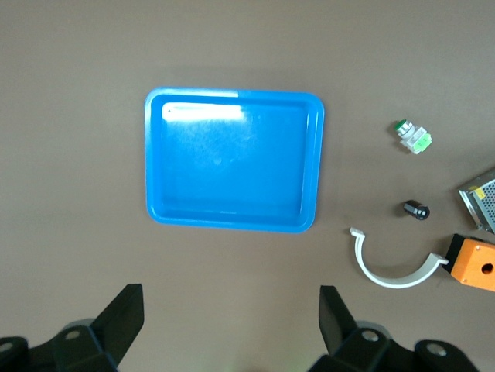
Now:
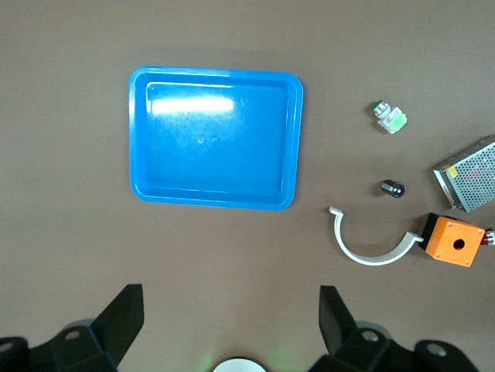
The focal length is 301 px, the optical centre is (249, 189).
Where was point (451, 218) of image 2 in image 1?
[478, 241]
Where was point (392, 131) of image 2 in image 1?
[416, 151]
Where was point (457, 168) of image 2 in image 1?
[485, 189]
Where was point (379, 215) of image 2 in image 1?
[401, 236]
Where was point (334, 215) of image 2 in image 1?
[355, 237]
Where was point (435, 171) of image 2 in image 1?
[460, 192]
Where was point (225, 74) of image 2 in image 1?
[243, 94]
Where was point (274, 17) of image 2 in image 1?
[294, 35]
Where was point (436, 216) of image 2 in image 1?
[462, 238]
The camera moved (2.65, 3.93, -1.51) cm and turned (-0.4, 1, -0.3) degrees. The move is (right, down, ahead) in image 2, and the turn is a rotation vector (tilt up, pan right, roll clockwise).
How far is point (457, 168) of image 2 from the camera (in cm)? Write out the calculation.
In image 1: (485, 189)
Lens distortion: small
Corrected for the turn = (485, 189) rotated by (0.4, -1, 0.3) degrees = (477, 188)
Parallax in x = 477 − 457 = 20 px
Pixels from centre = 477 − 249 = 228 px
Depth = (focal length × move right − pixels from centre × move ahead) / parallax = (301 × 2.65 − 228 × (-1.51)) / 20 = (797.65 − (-344.28)) / 20 = 1141.93 / 20 = 57.1 cm
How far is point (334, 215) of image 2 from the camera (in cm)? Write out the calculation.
In image 1: (355, 237)
Lens distortion: small
Corrected for the turn = (355, 237) rotated by (0.4, -1, 0.3) degrees = (349, 235)
Parallax in y = 235 − 215 = 20 px
Pixels from centre = 235 − 189 = 46 px
Depth = (focal length × move down − pixels from centre × move ahead) / parallax = (301 × 3.93 − 46 × (-1.51)) / 20 = (1182.93 − (-69.46)) / 20 = 1252.39 / 20 = 62.6 cm
